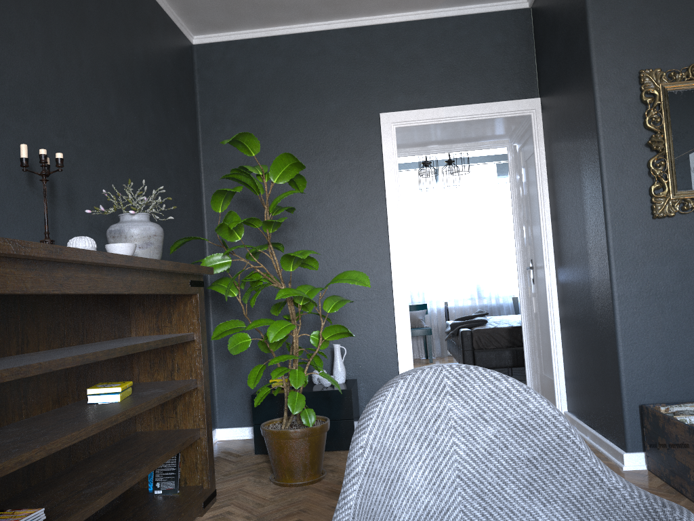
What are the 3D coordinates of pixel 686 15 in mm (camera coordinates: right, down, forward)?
(1758, -1319, 3114)

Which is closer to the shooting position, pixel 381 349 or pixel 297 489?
pixel 297 489

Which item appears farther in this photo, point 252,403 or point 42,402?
point 252,403

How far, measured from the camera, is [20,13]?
2.39 meters

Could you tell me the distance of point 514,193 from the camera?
519 cm

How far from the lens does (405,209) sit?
8.85 metres

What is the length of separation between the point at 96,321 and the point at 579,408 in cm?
294

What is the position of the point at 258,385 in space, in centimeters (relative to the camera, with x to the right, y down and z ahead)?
(-65, 84, 439)

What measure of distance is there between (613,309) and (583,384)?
31.9 inches

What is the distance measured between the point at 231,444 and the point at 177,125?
2.23m

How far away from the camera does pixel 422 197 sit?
8.84 metres

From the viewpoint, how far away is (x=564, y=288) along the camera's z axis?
13.1 feet

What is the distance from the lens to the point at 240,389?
4398 mm

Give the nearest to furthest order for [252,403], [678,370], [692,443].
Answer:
[692,443]
[678,370]
[252,403]

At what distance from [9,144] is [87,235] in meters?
0.61

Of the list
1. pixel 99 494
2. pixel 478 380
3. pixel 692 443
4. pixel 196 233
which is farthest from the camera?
pixel 196 233

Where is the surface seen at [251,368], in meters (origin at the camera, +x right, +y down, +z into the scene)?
(-0.70, 0.72, 4.39)

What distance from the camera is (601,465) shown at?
3.71 ft

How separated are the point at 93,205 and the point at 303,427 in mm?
1545

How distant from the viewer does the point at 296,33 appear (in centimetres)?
446

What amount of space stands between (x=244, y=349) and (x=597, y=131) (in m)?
2.22

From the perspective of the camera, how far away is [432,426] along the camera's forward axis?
1.21 metres

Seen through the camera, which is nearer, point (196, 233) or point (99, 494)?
point (99, 494)
